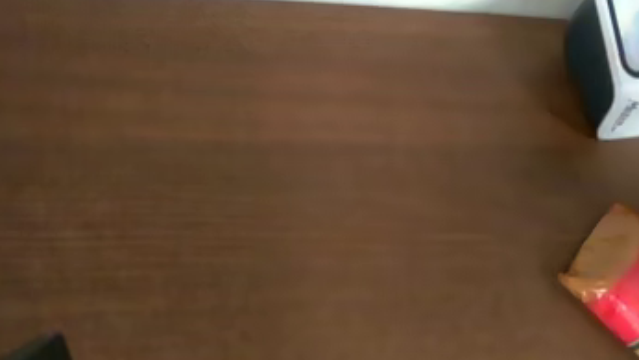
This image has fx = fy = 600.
Where along the depth axis is pixel (x=157, y=220), counting from the camera? Answer in a sentence.
=> The camera sees pixel (x=157, y=220) at a depth of 0.433 m.
How far does the scanner at (x=636, y=54) sit from pixel (x=397, y=255)? Tell me briefly.
=> Straight-line distance, pixel (x=397, y=255) to the scanner at (x=636, y=54): 0.263 m.
Find the depth of the packet at (x=630, y=288). Answer in a sentence.
=> Relative to the camera, the packet at (x=630, y=288) sits at a depth of 0.414 m.
Not the pixel distance, the real one: how far is pixel (x=10, y=180) from the packet at (x=630, y=288)? Answer in a sentence.
=> A straight line from pixel (x=10, y=180) to the packet at (x=630, y=288) would be 0.443 m long.
the depth at pixel (x=23, y=71)? Answer in a sentence.
=> Pixel (x=23, y=71) lies at roughly 0.475 m from the camera.
Work out how far the scanner at (x=636, y=54) is from the camera's viewpoint. Answer in a sentence.
=> The range from the camera to the scanner at (x=636, y=54) is 0.473 m.
